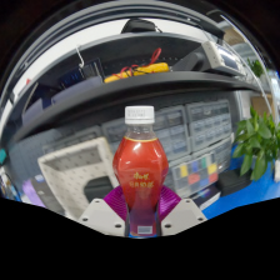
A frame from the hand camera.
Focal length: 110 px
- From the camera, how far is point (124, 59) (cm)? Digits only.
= 41.5
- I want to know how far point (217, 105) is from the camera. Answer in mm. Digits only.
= 371
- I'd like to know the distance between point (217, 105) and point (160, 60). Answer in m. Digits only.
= 0.359
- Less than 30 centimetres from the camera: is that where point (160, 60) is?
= no
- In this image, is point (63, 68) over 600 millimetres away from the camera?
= no
